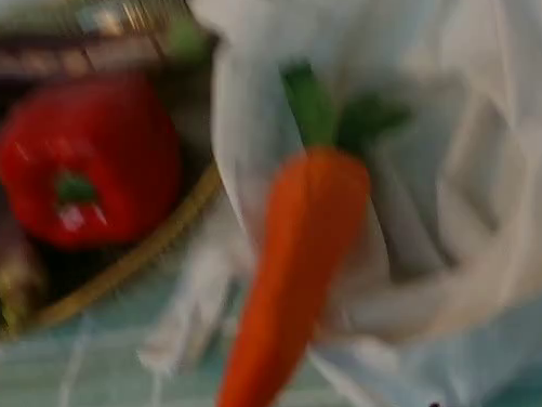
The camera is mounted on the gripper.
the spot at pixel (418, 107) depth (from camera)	45.2 centimeters
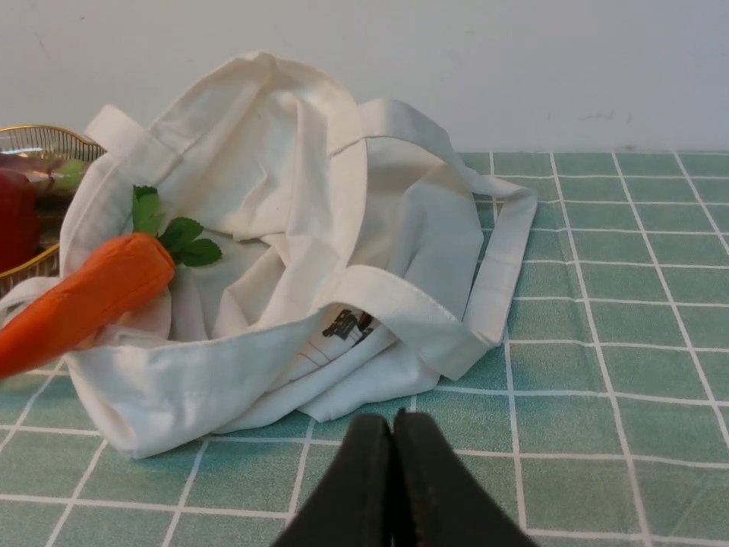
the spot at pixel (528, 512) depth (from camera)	28.8 centimeters
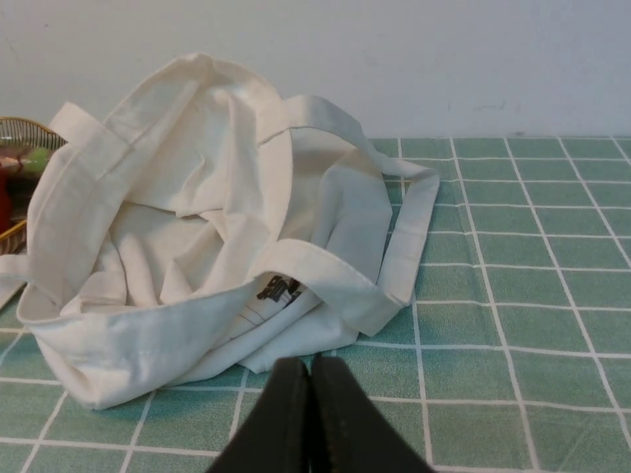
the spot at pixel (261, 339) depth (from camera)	31.6 centimeters
